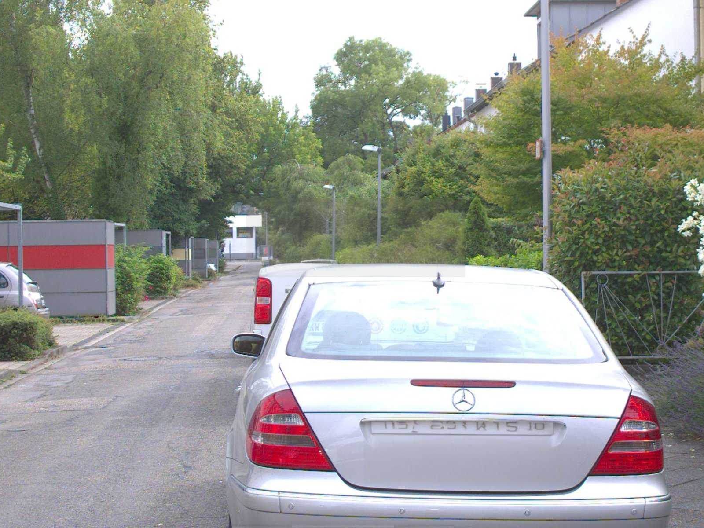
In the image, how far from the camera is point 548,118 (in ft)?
62.7

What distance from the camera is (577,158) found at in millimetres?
18976

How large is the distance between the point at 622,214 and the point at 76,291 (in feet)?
71.5

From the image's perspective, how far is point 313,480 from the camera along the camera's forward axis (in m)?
5.46

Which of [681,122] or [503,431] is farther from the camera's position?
[681,122]

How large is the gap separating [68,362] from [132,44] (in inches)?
1045

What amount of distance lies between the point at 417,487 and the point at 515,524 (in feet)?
1.24

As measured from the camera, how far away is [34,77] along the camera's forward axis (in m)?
49.9

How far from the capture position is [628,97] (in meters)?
18.3

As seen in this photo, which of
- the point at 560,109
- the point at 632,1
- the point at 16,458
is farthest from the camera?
the point at 632,1

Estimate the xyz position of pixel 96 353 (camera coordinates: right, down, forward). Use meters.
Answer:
(-4.13, 1.43, 24.35)

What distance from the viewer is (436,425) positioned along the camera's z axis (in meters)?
5.47

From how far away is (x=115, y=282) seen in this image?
115 feet

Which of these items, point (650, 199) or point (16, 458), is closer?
point (16, 458)

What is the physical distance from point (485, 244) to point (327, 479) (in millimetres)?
19215

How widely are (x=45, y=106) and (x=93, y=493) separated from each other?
42.3 m

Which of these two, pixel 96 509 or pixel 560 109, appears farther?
pixel 560 109

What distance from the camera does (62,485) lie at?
987 cm

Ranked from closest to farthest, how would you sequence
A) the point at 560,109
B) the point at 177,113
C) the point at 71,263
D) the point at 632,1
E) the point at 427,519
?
the point at 427,519 → the point at 560,109 → the point at 71,263 → the point at 632,1 → the point at 177,113

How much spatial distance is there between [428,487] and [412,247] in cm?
798

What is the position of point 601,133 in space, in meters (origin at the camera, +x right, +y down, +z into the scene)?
(3.23, -1.67, 19.55)

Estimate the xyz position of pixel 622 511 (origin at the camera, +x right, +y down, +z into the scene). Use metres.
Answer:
(0.98, 0.89, 5.47)

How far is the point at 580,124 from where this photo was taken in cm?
1968
